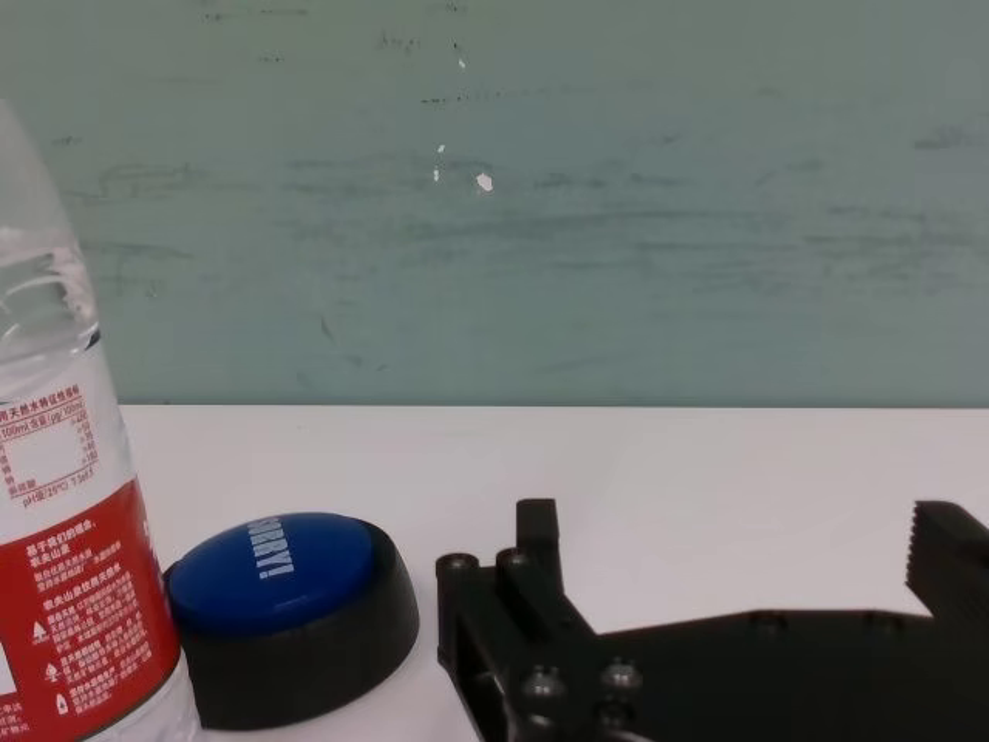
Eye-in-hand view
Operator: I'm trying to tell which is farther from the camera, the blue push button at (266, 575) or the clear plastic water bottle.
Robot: the blue push button
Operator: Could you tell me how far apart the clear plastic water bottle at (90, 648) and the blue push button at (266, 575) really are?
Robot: about 3 inches
